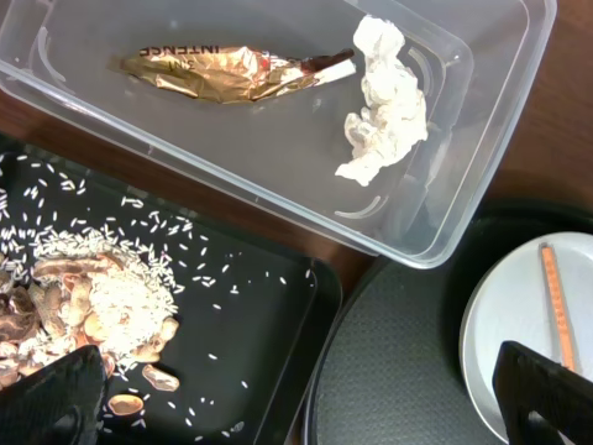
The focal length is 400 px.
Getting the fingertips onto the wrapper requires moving 2.3 in to the left, 1.7 in up and 8.8 in forward.
